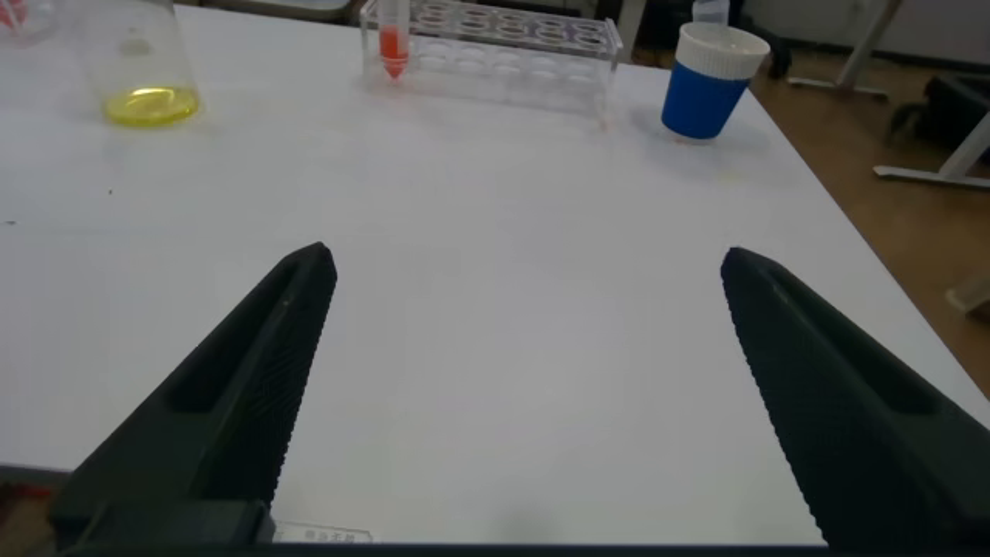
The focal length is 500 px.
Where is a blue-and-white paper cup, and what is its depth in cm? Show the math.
Pixel: (720, 51)
Edge pixels: (671, 73), (742, 90)
Apparent size = √((742 - 671)² + (90 - 73)²) = 73 px
Physical size ≈ 6.3 cm
Depth = focal length · physical size / apparent size = 500 · 6.3 / 73 = 43.2 cm
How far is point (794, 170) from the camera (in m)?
0.467
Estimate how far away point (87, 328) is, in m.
0.264
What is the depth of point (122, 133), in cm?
40.0
